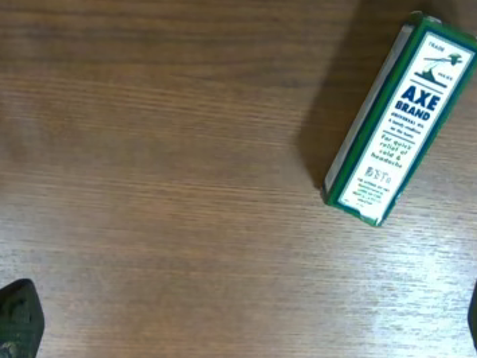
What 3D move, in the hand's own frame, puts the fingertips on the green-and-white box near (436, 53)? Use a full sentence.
Measured from the fingertips in the gripper frame, the green-and-white box near (436, 53) lies 74mm to the right, 28mm up and 108mm forward.
